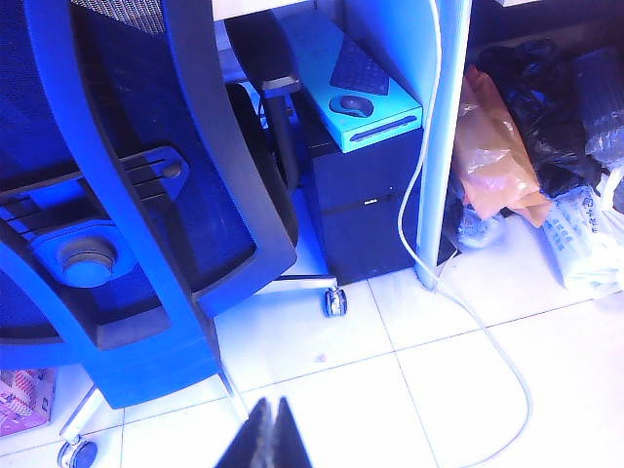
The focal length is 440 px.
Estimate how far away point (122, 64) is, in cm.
42.3
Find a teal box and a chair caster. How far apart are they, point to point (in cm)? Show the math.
Teal box: at (315, 38), depth ≈ 96.5 cm
Chair caster: at (334, 294), depth ≈ 103.0 cm
Difference across the image ≈ 56.8 cm
Depth difference = 103.0 - 96.5 = 6.5 cm
Straight-line distance = √(difference across the image² + depth difference²) = √(56.8² + 6.5²) = 57.2 cm
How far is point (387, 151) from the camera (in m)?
0.80
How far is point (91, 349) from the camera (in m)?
0.57
